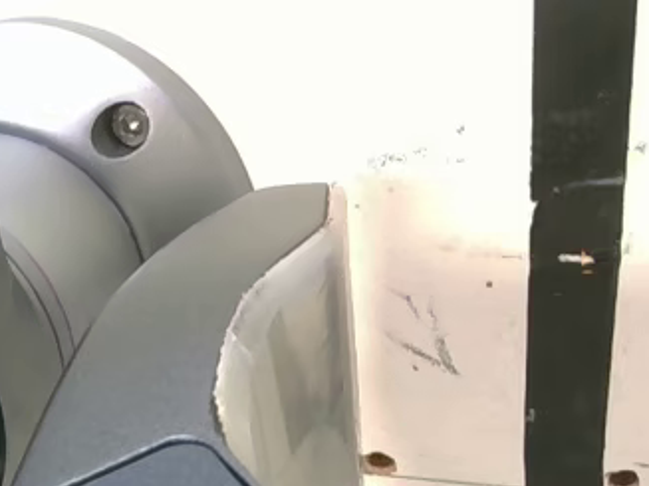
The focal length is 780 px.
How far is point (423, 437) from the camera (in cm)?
20.8
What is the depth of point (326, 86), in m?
0.173
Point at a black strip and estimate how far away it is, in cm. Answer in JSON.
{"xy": [582, 167], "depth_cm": 16.8}
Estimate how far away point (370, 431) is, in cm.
21.1
